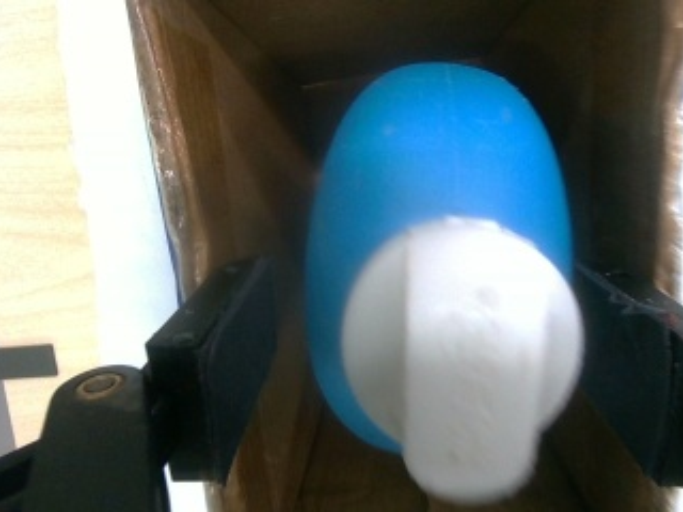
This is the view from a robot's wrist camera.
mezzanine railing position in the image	Mezzanine railing not visible.
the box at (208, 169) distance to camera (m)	0.105
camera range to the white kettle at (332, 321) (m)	White kettle not found.
